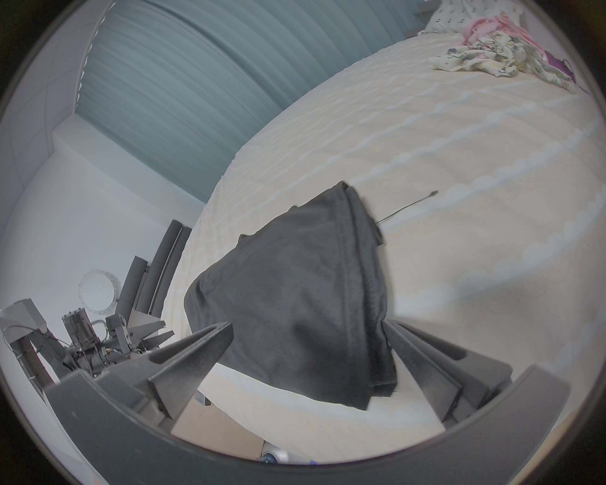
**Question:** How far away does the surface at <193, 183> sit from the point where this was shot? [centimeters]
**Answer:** Looks like 186.4 cm.

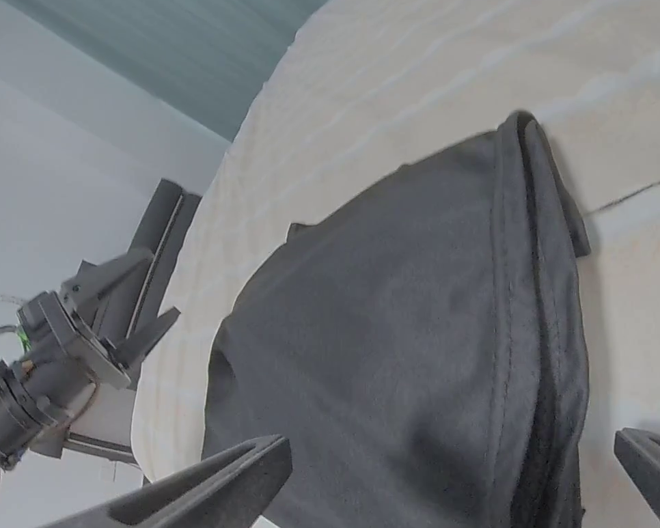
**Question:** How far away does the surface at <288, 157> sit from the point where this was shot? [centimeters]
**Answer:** Looks like 46.8 cm.

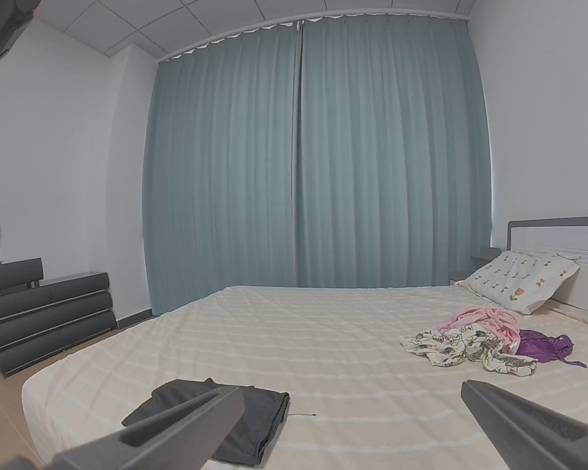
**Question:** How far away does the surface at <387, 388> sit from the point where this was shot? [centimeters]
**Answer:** Looks like 45.0 cm.

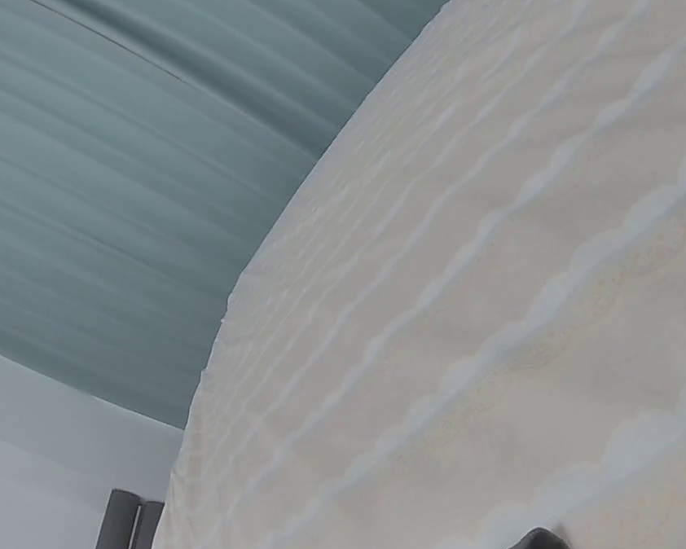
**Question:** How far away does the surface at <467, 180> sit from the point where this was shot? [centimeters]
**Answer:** Looks like 29.0 cm.

